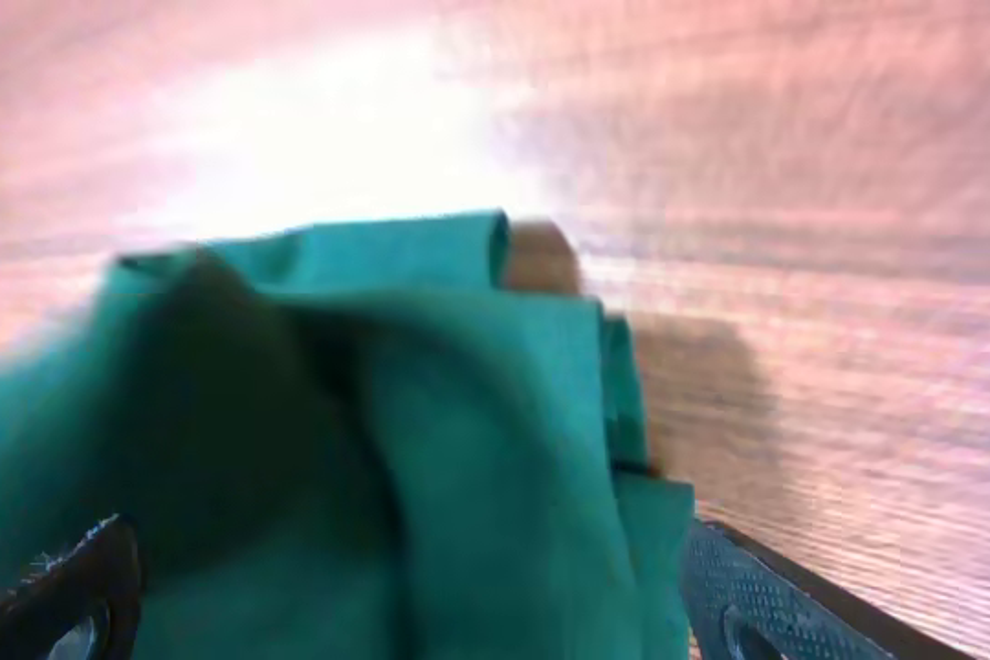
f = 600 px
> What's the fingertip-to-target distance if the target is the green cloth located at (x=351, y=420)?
Around 115 mm to the green cloth located at (x=351, y=420).
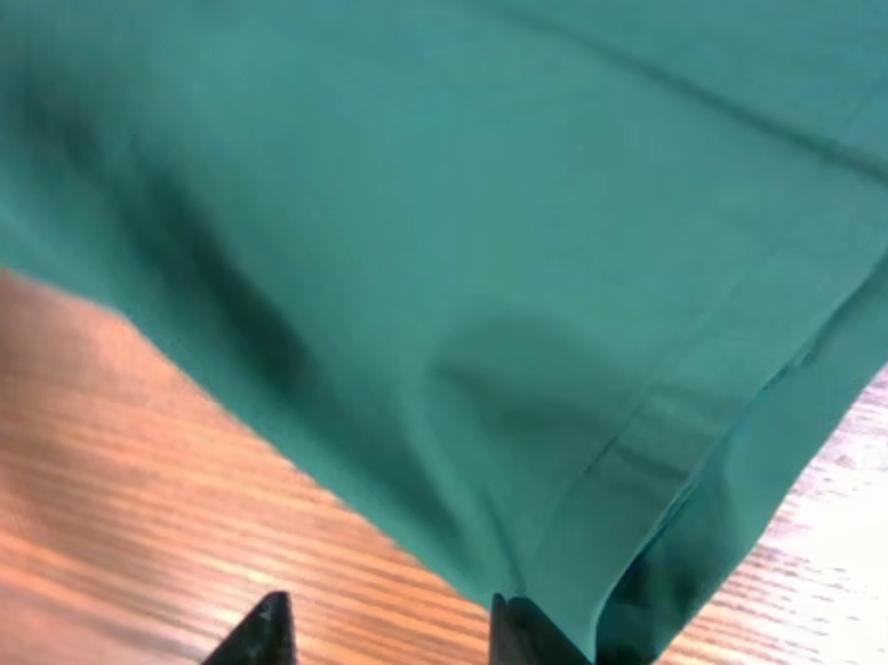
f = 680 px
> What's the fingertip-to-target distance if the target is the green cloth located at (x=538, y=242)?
Around 122 mm to the green cloth located at (x=538, y=242).
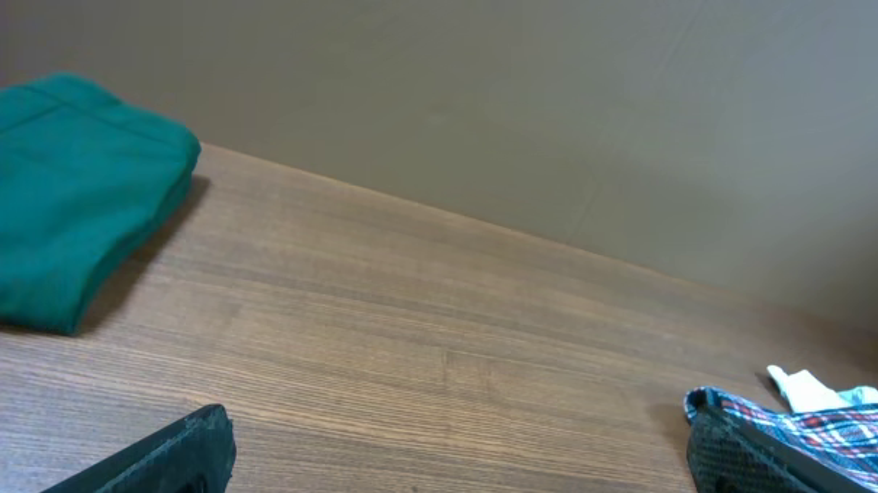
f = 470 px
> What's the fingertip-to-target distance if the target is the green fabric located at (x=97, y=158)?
Around 413 mm to the green fabric located at (x=97, y=158).
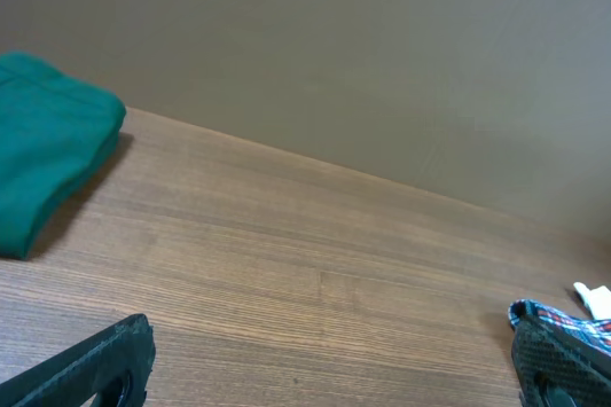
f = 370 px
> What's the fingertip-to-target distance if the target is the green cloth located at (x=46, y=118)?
Around 415 mm to the green cloth located at (x=46, y=118).
